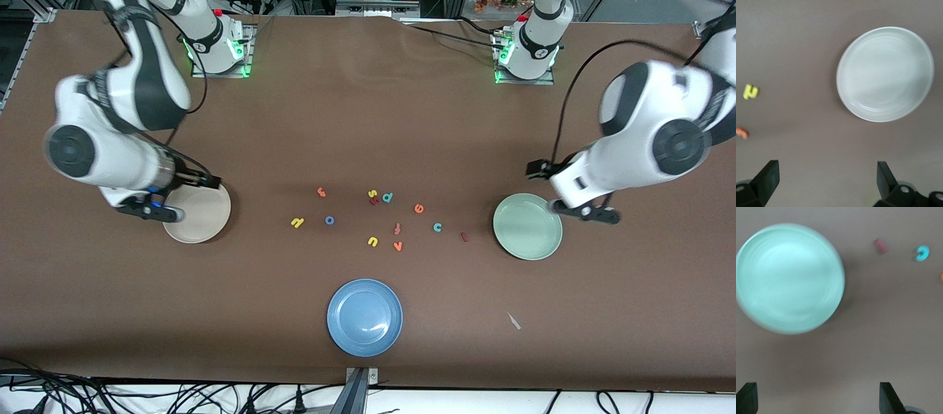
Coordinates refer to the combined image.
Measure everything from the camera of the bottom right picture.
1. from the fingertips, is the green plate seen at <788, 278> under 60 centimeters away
yes
